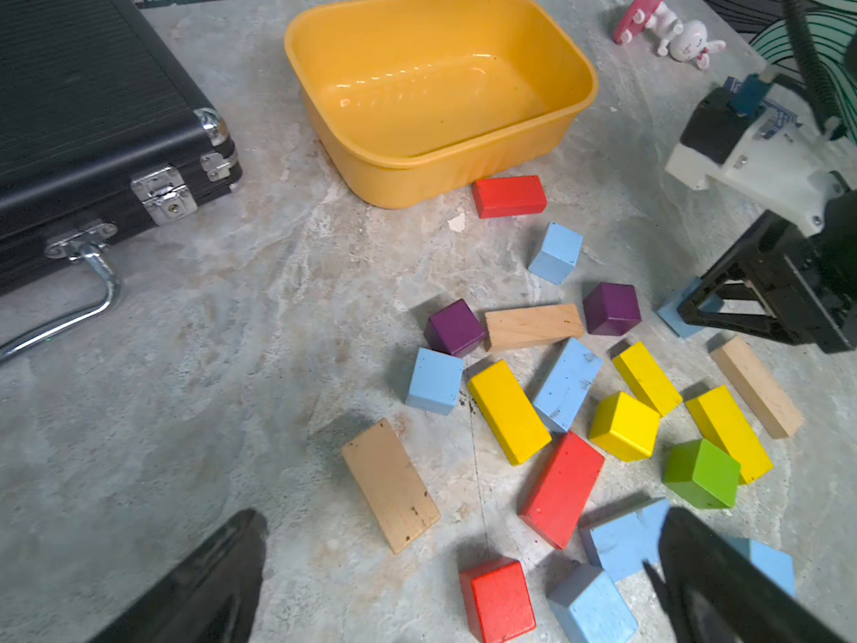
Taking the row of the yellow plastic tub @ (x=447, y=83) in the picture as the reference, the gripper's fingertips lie below it.
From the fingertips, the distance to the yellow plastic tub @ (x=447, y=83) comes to 40 centimetres.
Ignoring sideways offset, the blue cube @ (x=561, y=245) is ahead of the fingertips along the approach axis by 23 centimetres.
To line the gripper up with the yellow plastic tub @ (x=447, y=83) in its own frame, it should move 1 centimetre to the left and 9 centimetres up.
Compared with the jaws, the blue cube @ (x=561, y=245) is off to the right.
